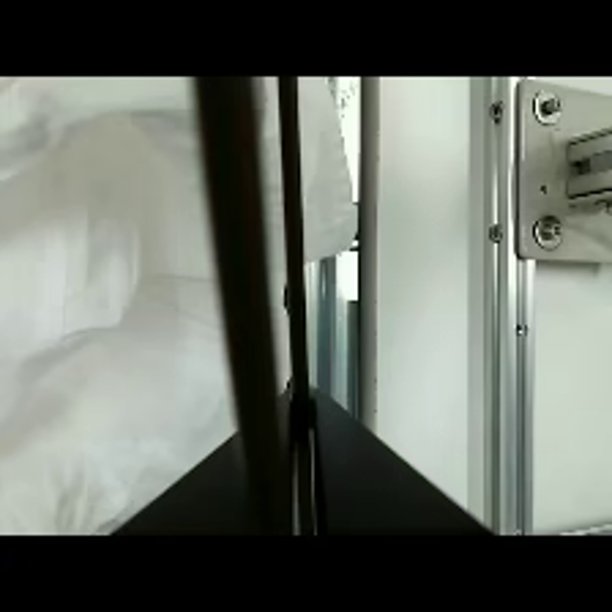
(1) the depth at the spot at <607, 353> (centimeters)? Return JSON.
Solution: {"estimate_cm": 40.1}
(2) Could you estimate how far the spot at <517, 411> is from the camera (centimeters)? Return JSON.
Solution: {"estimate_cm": 37.1}
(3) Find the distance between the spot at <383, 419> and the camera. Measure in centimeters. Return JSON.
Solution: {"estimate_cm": 34.1}
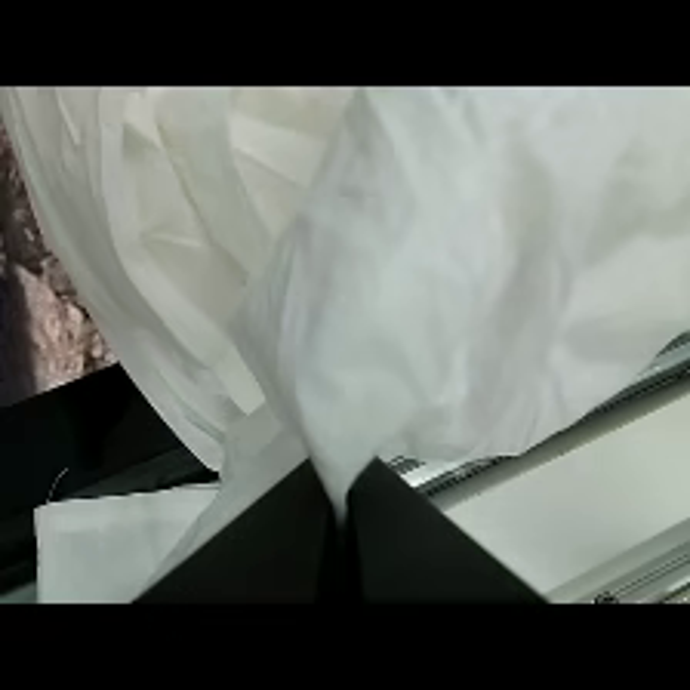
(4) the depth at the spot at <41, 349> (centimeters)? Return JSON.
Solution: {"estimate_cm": 26.1}
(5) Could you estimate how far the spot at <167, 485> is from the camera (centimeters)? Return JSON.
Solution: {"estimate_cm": 28.2}
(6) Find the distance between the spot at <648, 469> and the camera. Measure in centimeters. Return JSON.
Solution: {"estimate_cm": 33.3}
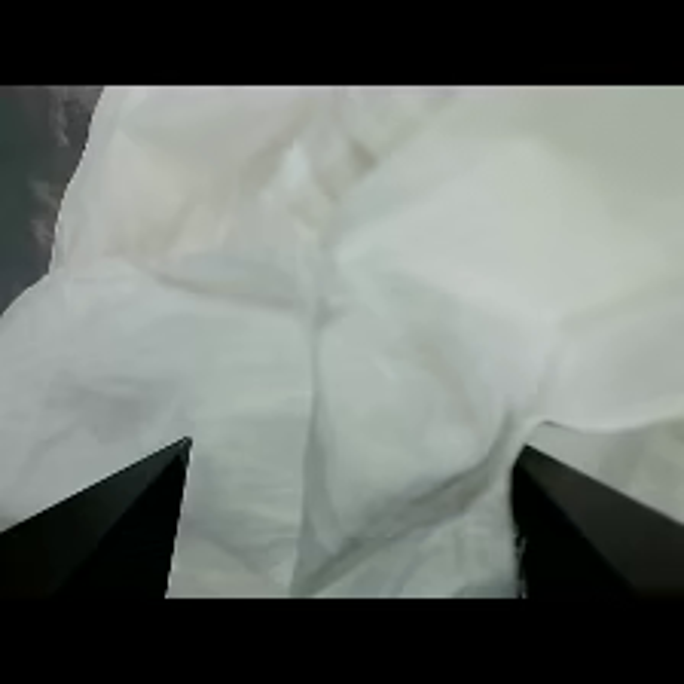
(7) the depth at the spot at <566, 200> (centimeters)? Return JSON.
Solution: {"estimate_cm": 28.1}
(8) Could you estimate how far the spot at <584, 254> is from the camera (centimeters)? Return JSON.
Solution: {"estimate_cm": 28.0}
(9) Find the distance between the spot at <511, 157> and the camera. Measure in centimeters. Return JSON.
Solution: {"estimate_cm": 28.4}
